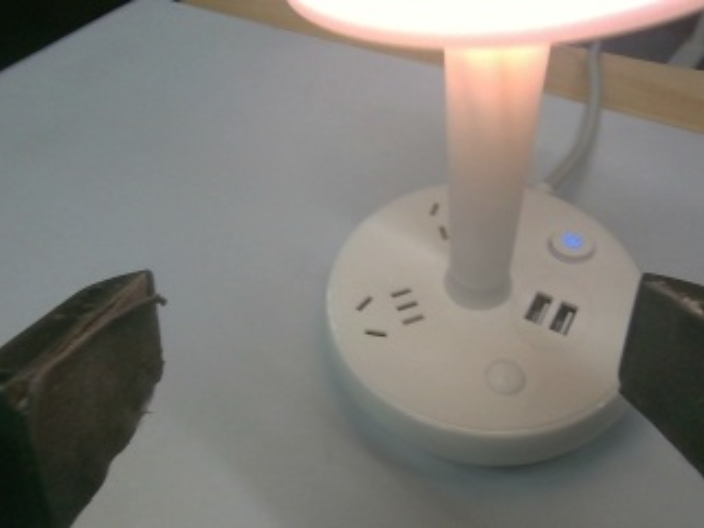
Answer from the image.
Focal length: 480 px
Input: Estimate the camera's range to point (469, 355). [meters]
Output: 0.162
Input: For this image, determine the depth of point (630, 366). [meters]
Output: 0.086
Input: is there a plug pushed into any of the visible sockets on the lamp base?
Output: no, they look empty
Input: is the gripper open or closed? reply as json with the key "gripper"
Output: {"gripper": "open"}
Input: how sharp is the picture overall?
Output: it's a bit soft and grainy, but the main things are still easy to make out.
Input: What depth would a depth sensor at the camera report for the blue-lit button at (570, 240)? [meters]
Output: 0.185
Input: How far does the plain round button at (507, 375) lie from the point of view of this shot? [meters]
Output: 0.156
